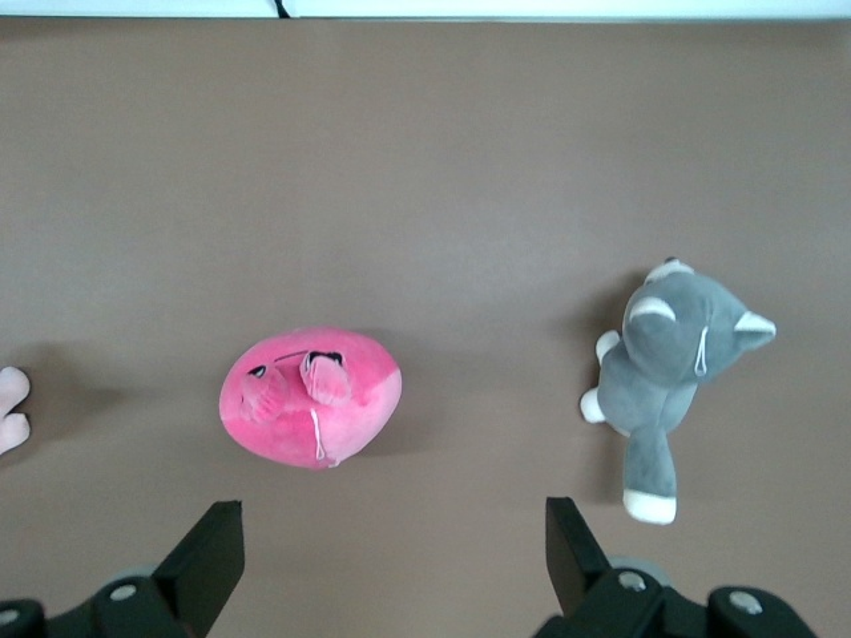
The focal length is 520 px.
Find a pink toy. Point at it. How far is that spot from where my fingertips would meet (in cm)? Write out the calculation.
Where the fingertips would meet: pixel (394, 508), depth ≈ 16.4 cm
Pink toy: pixel (311, 392), depth ≈ 44.8 cm
Ahead = object depth - fingertip depth = 44.8 - 16.4 = 28.4 cm
Right of the fingertips ≈ -9.1 cm
Down from the fingertips ≈ 0.3 cm
Distance = √(ahead² + right² + down²) = √(28.4² + (-9.1)² + 0.3²) = 29.8 cm
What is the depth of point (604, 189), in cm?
62.8
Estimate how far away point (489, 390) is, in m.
0.633
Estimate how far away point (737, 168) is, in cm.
63.0
